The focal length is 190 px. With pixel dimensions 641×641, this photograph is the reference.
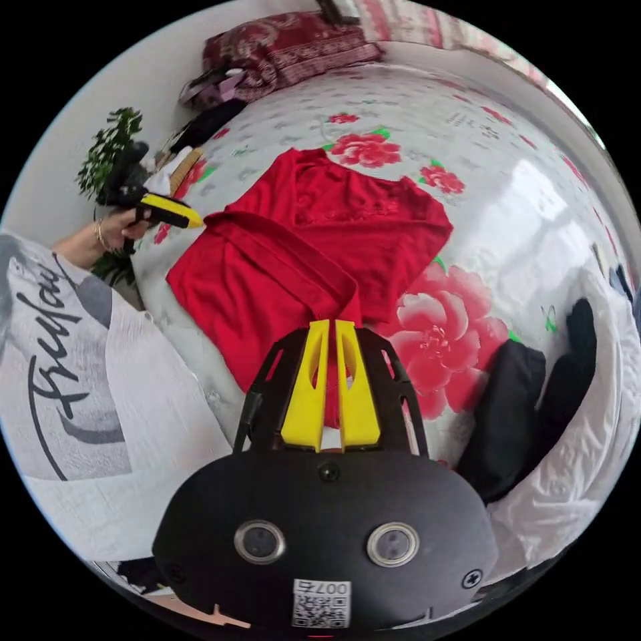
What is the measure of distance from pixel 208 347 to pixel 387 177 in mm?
388

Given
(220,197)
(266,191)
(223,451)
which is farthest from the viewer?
(220,197)

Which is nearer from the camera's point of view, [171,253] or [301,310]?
[301,310]

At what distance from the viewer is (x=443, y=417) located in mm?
176

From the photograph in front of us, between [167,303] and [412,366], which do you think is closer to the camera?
[412,366]

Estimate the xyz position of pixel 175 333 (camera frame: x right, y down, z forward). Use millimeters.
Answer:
(-256, 10, 273)

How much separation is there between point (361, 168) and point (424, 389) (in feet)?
1.136

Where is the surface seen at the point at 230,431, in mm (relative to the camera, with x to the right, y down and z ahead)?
(-131, 149, 228)

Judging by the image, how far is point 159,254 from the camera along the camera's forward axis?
330mm

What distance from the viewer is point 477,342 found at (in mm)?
178

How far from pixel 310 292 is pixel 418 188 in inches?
8.85

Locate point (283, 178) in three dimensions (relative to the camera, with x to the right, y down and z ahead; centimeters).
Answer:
(-6.3, -25.0, 25.4)

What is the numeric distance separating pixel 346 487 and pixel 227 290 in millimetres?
264

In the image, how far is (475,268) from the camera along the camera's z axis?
7.45 inches

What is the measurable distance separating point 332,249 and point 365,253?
0.141 feet

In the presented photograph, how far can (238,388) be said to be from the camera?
0.235 metres

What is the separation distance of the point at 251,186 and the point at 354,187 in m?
0.204

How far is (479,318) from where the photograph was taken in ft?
0.594

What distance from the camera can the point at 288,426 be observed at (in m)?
0.063

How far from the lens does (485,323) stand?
0.179 m

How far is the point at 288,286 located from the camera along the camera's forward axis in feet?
0.749

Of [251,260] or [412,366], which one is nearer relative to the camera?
[412,366]

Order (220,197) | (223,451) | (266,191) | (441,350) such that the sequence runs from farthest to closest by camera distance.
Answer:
(220,197)
(266,191)
(223,451)
(441,350)
